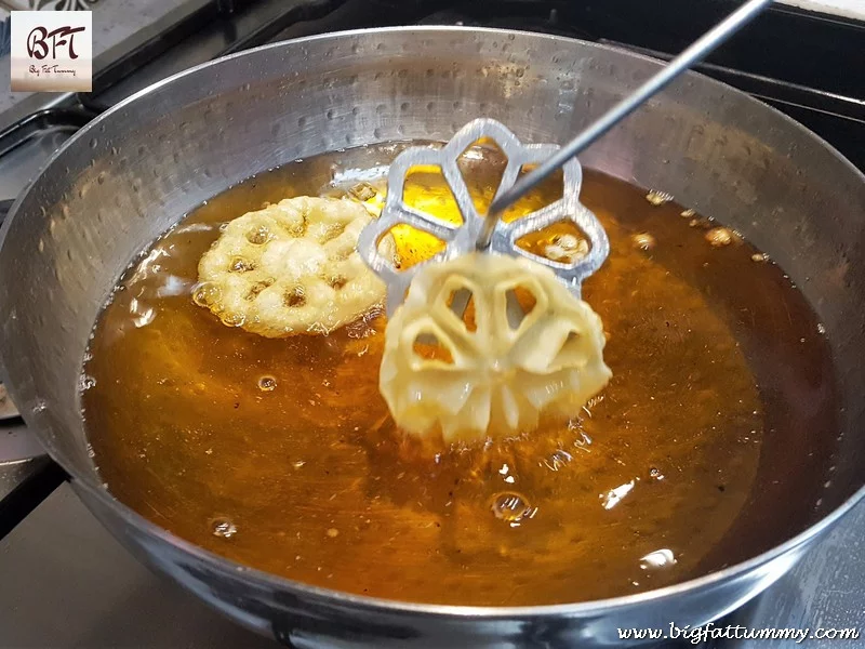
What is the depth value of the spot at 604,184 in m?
0.467 m
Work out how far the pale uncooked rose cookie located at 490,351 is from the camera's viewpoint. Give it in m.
0.354 m
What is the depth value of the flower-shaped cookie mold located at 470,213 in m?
0.359 m
